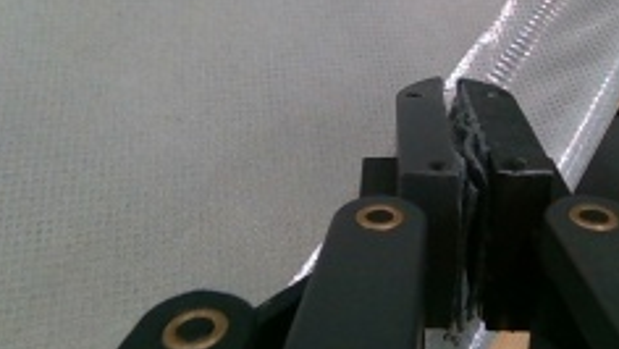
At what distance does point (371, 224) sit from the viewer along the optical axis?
76mm

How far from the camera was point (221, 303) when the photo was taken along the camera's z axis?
6.6 centimetres

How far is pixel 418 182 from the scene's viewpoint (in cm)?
8.2

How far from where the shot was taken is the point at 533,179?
0.08 m

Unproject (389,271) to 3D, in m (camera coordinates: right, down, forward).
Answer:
(0.009, 0.011, 0.066)

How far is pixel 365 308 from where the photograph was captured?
2.42 inches

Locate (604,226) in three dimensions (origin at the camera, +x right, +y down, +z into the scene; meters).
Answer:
(0.037, 0.007, 0.068)

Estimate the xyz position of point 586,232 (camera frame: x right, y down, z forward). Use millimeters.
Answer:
(34, 7, 67)

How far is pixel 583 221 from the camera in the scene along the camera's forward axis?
0.230 feet

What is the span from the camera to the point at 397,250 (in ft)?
0.23

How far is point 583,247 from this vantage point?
0.213 ft

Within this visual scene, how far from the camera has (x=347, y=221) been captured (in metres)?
0.08
